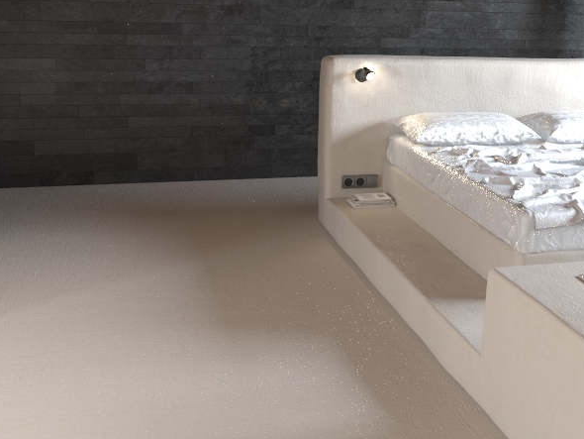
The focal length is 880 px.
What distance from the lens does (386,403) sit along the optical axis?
3.47 m

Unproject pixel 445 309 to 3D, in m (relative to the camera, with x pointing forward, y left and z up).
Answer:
(3.89, -0.69, -0.40)

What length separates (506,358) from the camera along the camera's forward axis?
319 cm

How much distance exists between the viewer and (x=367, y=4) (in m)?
6.93

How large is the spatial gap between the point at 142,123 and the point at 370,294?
288 centimetres

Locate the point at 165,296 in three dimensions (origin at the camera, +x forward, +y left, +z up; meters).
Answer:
(4.58, 0.64, -0.39)

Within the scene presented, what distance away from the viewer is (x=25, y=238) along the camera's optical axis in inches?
217

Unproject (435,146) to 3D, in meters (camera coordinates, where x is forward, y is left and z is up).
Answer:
(5.33, -0.88, 0.45)

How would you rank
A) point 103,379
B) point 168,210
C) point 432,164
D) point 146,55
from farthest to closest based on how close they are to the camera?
1. point 146,55
2. point 168,210
3. point 432,164
4. point 103,379

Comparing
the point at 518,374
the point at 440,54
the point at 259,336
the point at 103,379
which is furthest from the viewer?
the point at 440,54

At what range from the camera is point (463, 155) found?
5.01m

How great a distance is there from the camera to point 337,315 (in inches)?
171

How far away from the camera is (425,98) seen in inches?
225

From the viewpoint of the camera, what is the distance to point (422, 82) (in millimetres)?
5669

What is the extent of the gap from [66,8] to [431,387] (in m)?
4.19

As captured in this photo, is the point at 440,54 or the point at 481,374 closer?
the point at 481,374

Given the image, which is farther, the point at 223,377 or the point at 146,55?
the point at 146,55

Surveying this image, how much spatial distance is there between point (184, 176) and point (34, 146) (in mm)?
1122

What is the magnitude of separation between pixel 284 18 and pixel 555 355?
14.9 ft

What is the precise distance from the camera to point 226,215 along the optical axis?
606cm

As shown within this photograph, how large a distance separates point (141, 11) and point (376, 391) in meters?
4.00

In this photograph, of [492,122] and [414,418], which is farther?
[492,122]

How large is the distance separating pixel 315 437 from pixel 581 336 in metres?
1.07
